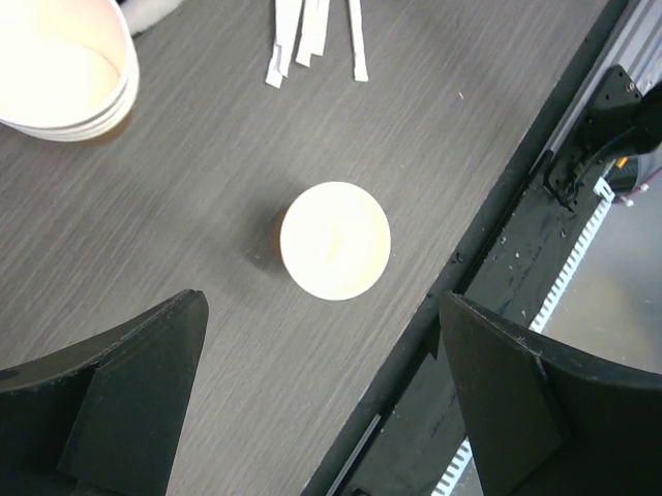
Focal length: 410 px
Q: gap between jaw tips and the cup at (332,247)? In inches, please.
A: Approximately 9.7 inches.
